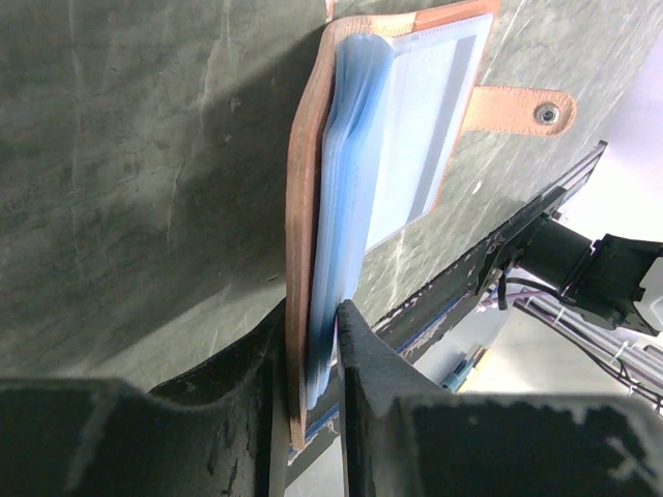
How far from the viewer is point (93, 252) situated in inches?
4.15

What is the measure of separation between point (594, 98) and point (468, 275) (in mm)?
217

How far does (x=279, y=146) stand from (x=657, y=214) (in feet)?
2.35

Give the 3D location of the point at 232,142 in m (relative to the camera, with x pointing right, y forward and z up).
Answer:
(-0.026, 0.120, 0.028)

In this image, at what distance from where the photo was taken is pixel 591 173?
27.06 inches

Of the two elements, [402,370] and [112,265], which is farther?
[112,265]

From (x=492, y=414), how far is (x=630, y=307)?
44.9 cm

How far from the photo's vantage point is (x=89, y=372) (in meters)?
0.12

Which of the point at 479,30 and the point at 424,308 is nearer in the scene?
the point at 479,30

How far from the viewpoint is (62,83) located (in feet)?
0.27

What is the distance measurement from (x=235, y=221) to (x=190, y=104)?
1.63 inches

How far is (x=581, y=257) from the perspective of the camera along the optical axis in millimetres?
447

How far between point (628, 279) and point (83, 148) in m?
0.46

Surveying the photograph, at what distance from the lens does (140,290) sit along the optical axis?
12.3 cm

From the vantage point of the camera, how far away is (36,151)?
0.277 ft

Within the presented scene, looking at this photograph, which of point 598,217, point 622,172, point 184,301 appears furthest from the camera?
point 598,217

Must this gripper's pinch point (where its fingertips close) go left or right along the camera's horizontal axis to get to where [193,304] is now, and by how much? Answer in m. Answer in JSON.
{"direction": "left", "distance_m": 0.039}

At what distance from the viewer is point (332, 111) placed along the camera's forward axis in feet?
0.37

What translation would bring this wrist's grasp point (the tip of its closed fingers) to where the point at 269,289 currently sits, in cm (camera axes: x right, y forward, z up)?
(-1.9, 2.3, 0.3)

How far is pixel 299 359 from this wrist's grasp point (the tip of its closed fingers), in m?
0.03

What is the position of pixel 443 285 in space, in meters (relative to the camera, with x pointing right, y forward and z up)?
(0.092, 0.366, -0.030)

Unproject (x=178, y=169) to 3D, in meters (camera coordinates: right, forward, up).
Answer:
(-0.038, 0.111, 0.020)

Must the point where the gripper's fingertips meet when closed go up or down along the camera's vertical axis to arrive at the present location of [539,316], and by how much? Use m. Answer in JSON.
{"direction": "down", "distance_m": 0.105}

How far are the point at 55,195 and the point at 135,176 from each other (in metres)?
0.02

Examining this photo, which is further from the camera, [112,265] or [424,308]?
[424,308]

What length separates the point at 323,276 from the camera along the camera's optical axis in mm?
119

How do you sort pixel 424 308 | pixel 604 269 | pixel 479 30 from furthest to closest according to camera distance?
pixel 604 269, pixel 424 308, pixel 479 30
